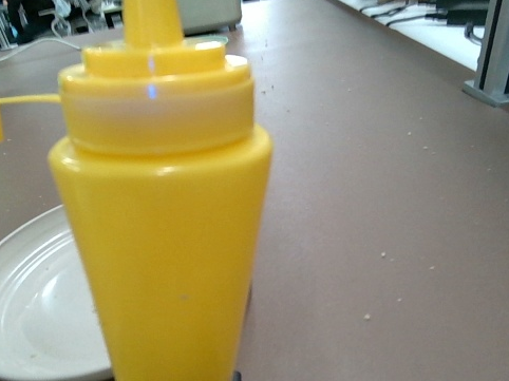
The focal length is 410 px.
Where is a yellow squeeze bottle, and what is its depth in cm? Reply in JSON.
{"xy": [159, 166], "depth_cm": 6.3}
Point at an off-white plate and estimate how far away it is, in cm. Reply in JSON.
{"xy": [23, 320], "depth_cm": 25.8}
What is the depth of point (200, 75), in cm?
6.4
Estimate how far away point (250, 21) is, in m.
1.113
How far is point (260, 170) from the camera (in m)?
0.072
